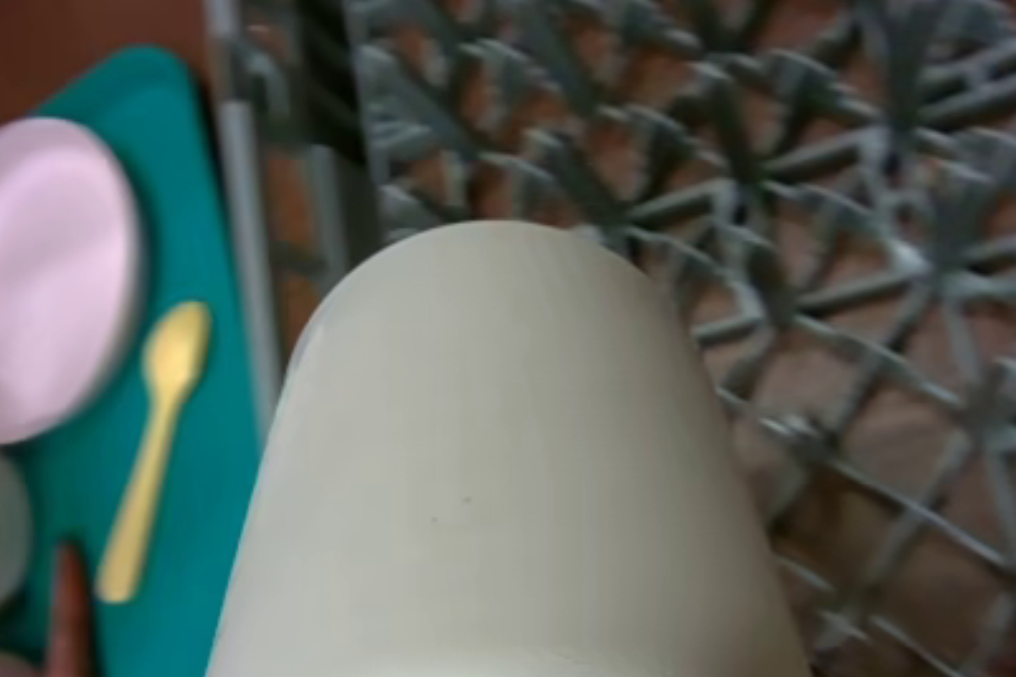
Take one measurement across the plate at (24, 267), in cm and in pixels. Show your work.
Actual span ~ 18.8 cm
Edges: (22, 120), (22, 439)
Span in the image = 439 - 120 = 319 px
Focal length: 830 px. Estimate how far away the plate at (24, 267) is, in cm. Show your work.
Distance from the camera = focal length * actual span / span in the image = 830 * 18.8 / 319 = 48.9 cm
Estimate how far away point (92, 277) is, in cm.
44.9
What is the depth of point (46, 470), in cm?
45.7
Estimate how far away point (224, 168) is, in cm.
42.4
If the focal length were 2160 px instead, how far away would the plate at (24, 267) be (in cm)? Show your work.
Distance from the camera = focal length * actual span / span in the image = 2160 * 18.8 / 319 = 127.3 cm
